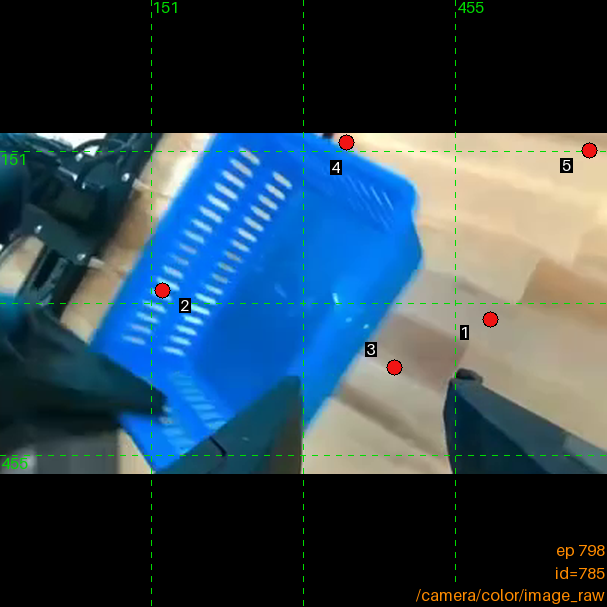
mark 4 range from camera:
48.1 cm
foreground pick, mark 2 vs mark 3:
mark 2
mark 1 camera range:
36.0 cm
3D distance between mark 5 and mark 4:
22.0 cm
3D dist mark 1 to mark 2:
24.0 cm
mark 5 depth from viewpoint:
36.1 cm
